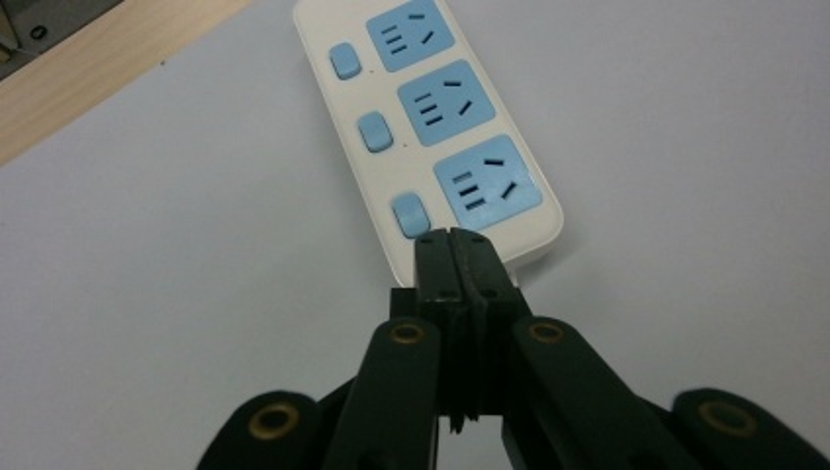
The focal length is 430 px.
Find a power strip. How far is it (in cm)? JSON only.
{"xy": [445, 169], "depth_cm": 17.5}
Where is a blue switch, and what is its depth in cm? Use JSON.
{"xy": [408, 206], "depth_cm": 17.2}
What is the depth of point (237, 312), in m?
0.201
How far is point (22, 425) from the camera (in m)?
0.200
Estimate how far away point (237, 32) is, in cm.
25.5
